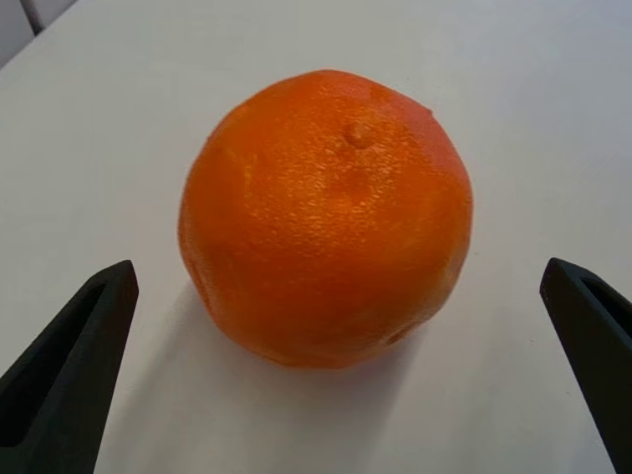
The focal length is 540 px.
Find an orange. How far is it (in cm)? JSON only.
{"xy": [325, 213], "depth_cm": 11.1}
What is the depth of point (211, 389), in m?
0.166
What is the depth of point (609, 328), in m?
0.095
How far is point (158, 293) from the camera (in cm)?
17.9
